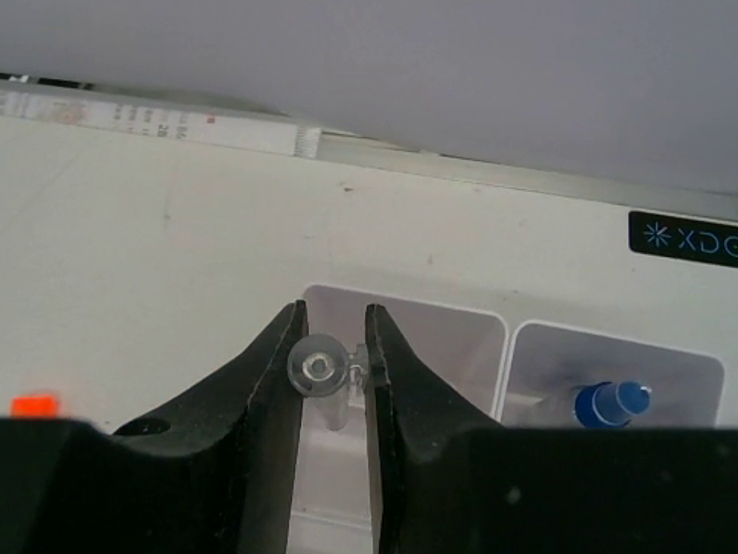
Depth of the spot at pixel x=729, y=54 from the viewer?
0.349 m
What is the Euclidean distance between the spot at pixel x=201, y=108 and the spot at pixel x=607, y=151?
0.323 m
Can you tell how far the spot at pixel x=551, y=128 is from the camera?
0.434 m
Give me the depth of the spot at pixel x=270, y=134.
0.472 m
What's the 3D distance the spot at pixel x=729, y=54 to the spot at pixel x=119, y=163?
0.420 m
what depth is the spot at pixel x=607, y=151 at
0.446 m
